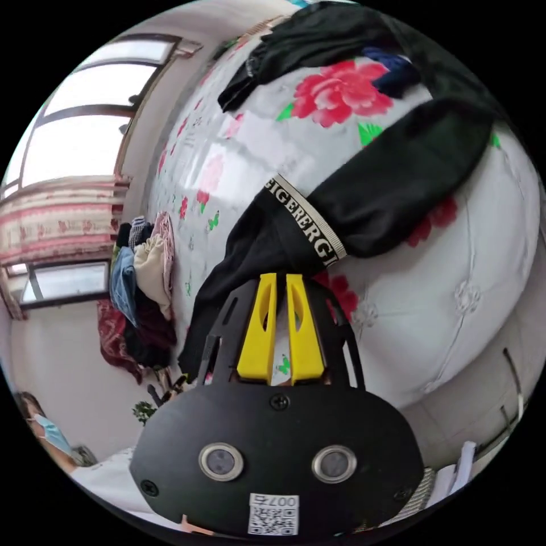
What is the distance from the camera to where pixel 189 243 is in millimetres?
515

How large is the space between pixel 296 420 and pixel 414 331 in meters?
0.19

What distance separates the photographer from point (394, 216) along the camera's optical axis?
0.431 feet

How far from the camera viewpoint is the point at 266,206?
21.9 centimetres

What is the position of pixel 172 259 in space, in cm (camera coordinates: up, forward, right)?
(8.2, 60.6, -44.5)

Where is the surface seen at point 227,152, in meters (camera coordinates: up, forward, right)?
(0.355, 0.355, -0.134)

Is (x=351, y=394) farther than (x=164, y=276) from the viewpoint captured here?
No

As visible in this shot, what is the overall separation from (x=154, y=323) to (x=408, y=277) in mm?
1002

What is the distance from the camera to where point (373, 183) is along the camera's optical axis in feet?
0.49

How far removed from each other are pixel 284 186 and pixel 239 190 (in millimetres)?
173

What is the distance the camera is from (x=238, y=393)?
0.05 metres

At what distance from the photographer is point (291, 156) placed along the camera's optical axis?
234 millimetres

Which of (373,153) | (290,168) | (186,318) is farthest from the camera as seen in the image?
(186,318)

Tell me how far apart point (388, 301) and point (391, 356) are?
76 mm

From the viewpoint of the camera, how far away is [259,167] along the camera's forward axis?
0.28m

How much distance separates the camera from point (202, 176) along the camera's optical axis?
0.44m

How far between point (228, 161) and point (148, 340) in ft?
3.49

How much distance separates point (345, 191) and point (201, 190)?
47.2 cm

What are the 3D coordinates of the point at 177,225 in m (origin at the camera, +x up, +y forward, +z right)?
(0.230, 0.598, -0.421)

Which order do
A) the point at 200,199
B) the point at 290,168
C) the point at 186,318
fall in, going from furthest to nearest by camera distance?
the point at 186,318
the point at 200,199
the point at 290,168

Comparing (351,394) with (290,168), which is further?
(290,168)

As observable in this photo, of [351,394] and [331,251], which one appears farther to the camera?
[331,251]

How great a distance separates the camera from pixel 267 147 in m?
0.27
